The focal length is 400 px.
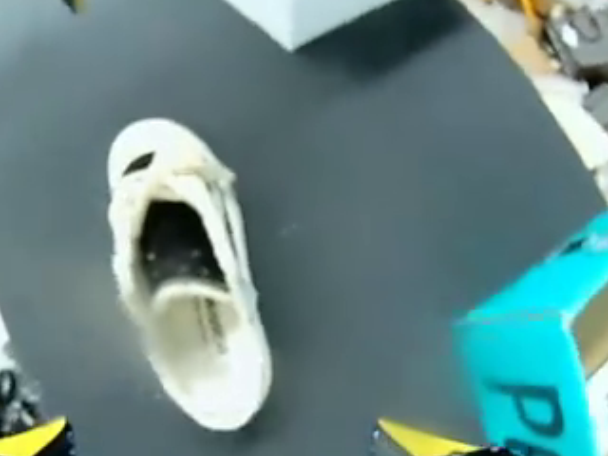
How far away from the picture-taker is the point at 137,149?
0.306 metres

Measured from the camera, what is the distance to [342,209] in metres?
0.370

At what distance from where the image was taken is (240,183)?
36.5cm

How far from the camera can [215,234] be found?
26.4 centimetres

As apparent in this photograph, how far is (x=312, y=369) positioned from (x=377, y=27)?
15.30 inches

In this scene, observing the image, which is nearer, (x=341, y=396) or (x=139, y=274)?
(x=139, y=274)

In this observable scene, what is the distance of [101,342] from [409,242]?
29.4cm

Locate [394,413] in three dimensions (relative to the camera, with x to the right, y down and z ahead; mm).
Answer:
(86, 159, 325)

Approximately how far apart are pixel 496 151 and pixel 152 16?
421mm

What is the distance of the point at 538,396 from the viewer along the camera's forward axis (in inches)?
9.36

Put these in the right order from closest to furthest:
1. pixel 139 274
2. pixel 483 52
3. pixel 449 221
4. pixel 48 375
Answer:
1. pixel 139 274
2. pixel 48 375
3. pixel 449 221
4. pixel 483 52

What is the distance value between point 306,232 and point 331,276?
1.74 inches

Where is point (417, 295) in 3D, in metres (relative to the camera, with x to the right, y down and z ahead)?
(0.105, 0.058, 0.357)

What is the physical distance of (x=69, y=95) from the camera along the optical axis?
1.227 ft

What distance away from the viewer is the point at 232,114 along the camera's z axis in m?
0.384

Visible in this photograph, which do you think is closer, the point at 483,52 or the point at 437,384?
the point at 437,384

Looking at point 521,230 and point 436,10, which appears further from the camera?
point 436,10

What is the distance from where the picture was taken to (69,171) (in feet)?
1.147

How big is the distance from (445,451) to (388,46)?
0.445 m

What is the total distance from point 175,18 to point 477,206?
0.392 m

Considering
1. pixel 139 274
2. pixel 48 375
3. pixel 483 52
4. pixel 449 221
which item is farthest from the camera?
pixel 483 52

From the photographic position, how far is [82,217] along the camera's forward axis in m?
0.338

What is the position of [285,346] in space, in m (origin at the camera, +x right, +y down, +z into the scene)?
(-0.014, 0.099, 0.329)
